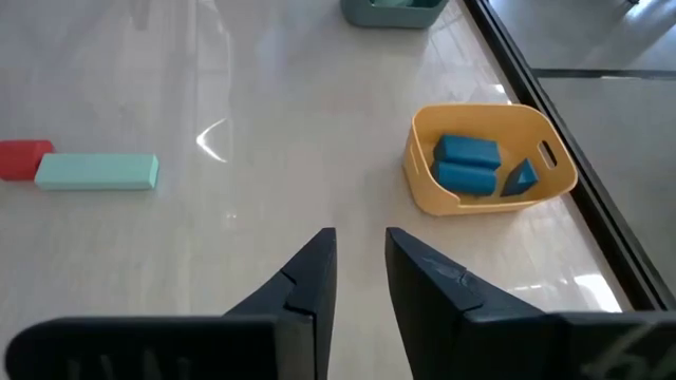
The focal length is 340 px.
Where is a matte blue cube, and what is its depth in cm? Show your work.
Pixel: (458, 149)
Opposite edges: (437, 146), (498, 156)
Size in pixels = √((498 - 437)² + (156 - 146)²) = 62 px
Physical size ≈ 6.3 cm
Distance = focal length · physical size / size in pixels = 340 · 6.3 / 62 = 34.5 cm
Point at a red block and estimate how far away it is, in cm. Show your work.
Pixel: (22, 152)
Opposite edges: (26, 140), (26, 179)
Size in pixels = 179 - 140 = 39 px
Physical size ≈ 3.4 cm
Distance = focal length · physical size / size in pixels = 340 · 3.4 / 39 = 29.6 cm
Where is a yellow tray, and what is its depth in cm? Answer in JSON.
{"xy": [510, 125], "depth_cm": 36.4}
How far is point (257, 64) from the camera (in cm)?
41.0
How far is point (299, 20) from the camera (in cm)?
46.4
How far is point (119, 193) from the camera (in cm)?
30.3
